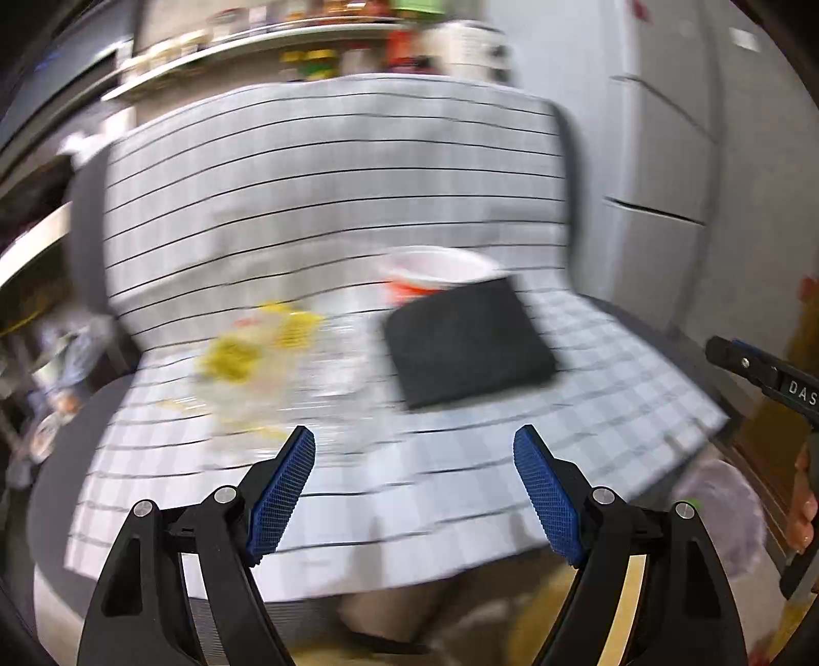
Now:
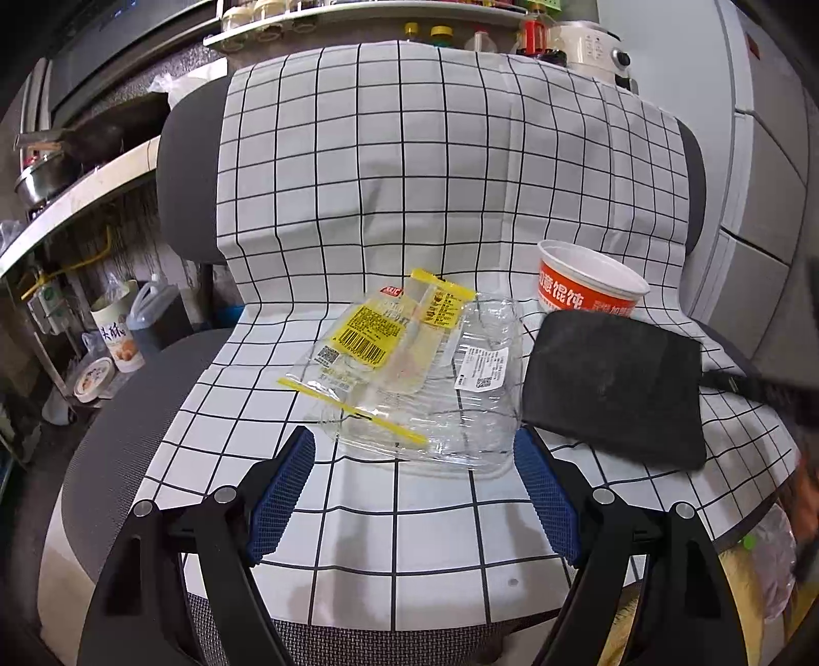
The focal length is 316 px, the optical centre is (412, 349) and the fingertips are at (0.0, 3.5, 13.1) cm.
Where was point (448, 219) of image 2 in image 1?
[295, 247]
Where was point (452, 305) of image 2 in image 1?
[301, 328]
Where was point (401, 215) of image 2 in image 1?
[256, 252]
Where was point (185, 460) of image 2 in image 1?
[111, 487]
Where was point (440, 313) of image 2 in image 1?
[292, 337]
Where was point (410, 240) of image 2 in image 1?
[266, 273]
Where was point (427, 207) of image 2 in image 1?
[276, 241]
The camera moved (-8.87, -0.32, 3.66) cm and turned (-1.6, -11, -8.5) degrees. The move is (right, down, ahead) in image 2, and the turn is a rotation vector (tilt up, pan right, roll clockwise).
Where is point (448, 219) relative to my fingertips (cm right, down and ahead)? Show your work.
In image 1: (295, 247)
Lens distortion: too large to triangulate
Depth by eye ≈ 32.8 cm
Right of the camera ≈ 3.9 cm
Down from the camera ≈ -14.4 cm
Offset = (right, down, depth) − fingertips = (3.9, -14.4, 32.8) − (0.0, 3.5, 13.1) = (3.9, -17.9, 19.7) cm
Would the fingertips close on that exact spot? no
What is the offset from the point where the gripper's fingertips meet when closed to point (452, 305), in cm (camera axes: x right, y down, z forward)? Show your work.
In image 1: (301, 328)
Lens distortion: small
With the camera's turn undone = (301, 328) rotated by (1.6, 11, 8.5) degrees = (370, 309)
Parallax in x = 370 − 452 = -82 px
Pixels from centre = 370 − 412 = -42 px
Depth = (focal length × move right − pixels from centre × move ahead) / parallax = (316 × (-8.87) − (-42) × 3.66) / (-82) = (-2802.92 − (-153.72)) / (-82) = -2649.2 / (-82) = 32.3 cm
Right of the camera = (x − centre x) × depth / focal length = (452 − 412) × 32.3 / 316 = 4.1 cm
Down from the camera = (y − centre y) × depth / focal length = (305 − 349) × 32.3 / 316 = -4.5 cm
Offset = (right, down, depth) − fingertips = (4.1, -4.5, 32.3) − (0.0, 3.5, 13.1) = (4.1, -8.0, 19.2) cm
Would the fingertips close on that exact spot? no
